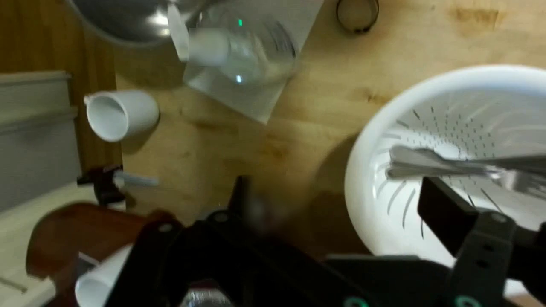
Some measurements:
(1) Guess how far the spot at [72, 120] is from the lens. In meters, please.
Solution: 2.024 meters
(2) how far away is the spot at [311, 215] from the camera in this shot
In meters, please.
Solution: 0.569 meters
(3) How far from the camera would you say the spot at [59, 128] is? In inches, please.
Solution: 76.8 inches
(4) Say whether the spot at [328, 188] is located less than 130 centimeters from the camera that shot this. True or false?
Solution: True
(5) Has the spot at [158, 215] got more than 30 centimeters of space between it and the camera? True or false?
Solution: True
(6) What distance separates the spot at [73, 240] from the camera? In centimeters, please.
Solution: 59.3 centimeters
